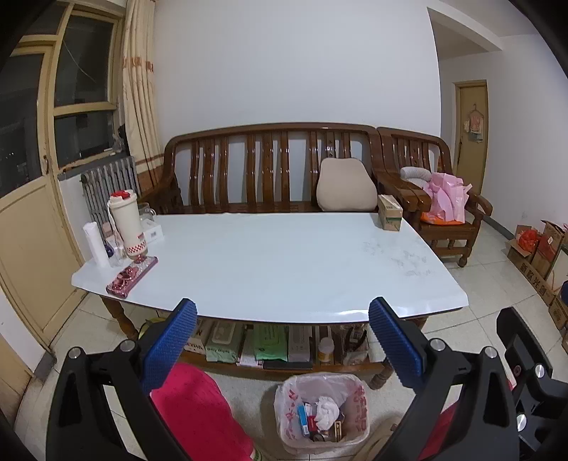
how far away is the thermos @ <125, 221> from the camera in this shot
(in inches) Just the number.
18.5
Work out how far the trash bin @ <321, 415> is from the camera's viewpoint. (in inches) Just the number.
19.6
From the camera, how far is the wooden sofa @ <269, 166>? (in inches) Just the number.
59.9
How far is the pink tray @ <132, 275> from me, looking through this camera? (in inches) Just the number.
17.5
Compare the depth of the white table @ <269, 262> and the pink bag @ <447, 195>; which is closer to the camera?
white table
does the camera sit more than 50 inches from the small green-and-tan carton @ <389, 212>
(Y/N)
N.
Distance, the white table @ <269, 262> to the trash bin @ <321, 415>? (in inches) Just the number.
20.1
